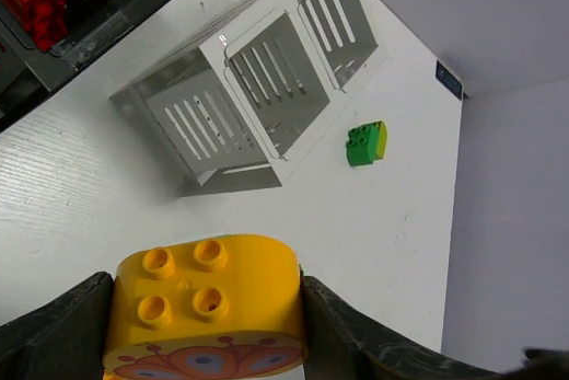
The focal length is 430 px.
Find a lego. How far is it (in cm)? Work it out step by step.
Position in the image: (206, 311)
Opposite edges: (110, 320), (300, 300)
Span in pixels = √((300 - 110)² + (320 - 300)²) = 191 px
True span ≈ 5.6 cm
Distance from the camera = focal length · true span / span in pixels = 430 · 5.6 / 191 = 12.6 cm
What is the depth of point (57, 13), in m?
0.250
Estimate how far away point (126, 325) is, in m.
0.121
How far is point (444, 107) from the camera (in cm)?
75.0
